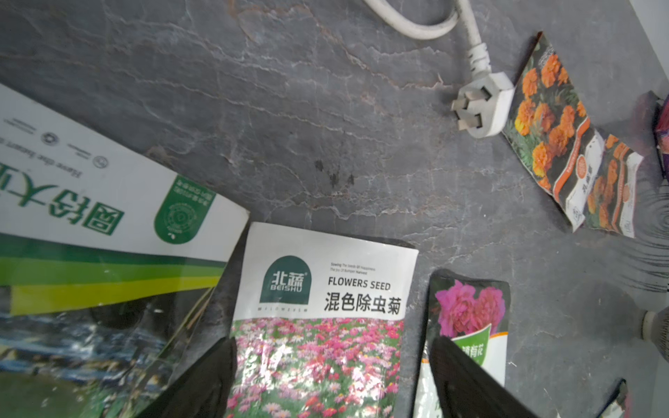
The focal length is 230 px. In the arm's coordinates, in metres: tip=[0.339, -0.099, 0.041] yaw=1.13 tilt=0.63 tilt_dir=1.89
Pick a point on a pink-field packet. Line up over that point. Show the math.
Pink-field packet: at (319, 317)
Where the gripper would land: (304, 311)
Offset right in the image ≈ 0.008 m
Offset up in the image ≈ -0.006 m
Image right, in the arm's axes = (cos(yaw), sin(yaw)) = (cos(1.13), sin(1.13)) = (0.427, 0.904)
Image up, in the arm's axes = (-sin(yaw), cos(yaw)) = (-0.904, 0.427)
Move = offset right · image right + offset up · image up = 0.008 · (0.427, 0.904) + (-0.006) · (-0.904, 0.427) = (0.009, 0.005) m
Goal = tip + move = (0.339, -0.099) + (0.009, 0.005) = (0.348, -0.094) m
Length of the move = √(0.009² + 0.005²) = 0.010 m
Already lined up (within 0.02 m)? 0.010 < 0.02, so yes
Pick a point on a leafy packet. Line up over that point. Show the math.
Leafy packet: at (468, 305)
Where the gripper would land: (304, 311)
Offset right in the image ≈ 0.130 m
Offset up in the image ≈ -0.022 m, ignoring height (the point only appears above the landing spot because of the viewpoint)
Image right, in the arm's axes = (cos(yaw), sin(yaw)) = (cos(1.13), sin(1.13)) = (0.427, 0.904)
Image up, in the arm's axes = (-sin(yaw), cos(yaw)) = (-0.904, 0.427)
Move = offset right · image right + offset up · image up = 0.130 · (0.427, 0.904) + (-0.022) · (-0.904, 0.427) = (0.075, 0.108) m
Goal = tip + move = (0.339, -0.099) + (0.075, 0.108) = (0.414, 0.009) m
Length of the move = √(0.075² + 0.108²) = 0.131 m
Already lined up (within 0.02 m)? 0.131 ≥ 0.02, so no
